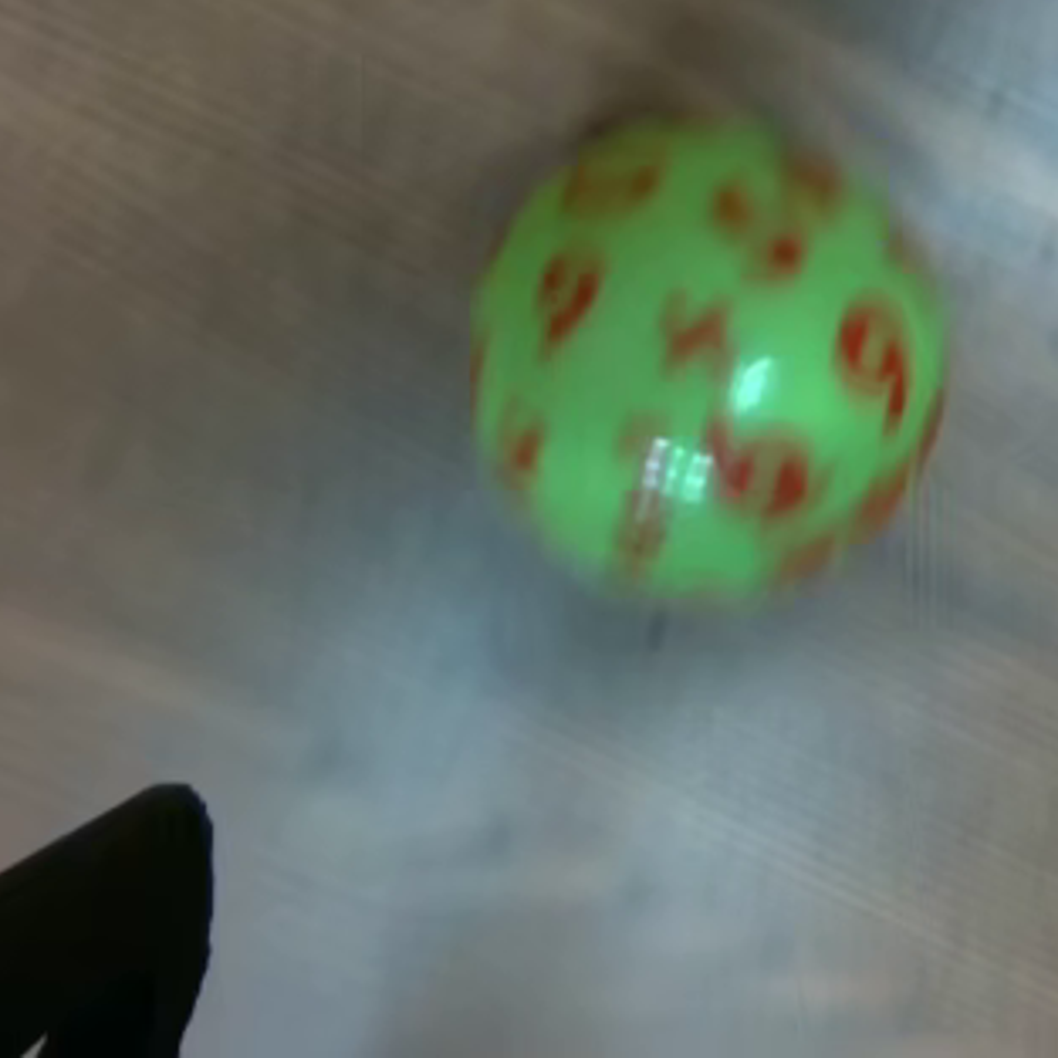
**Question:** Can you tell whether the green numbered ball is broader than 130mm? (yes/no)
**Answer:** No

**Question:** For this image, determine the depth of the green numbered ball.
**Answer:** 122mm

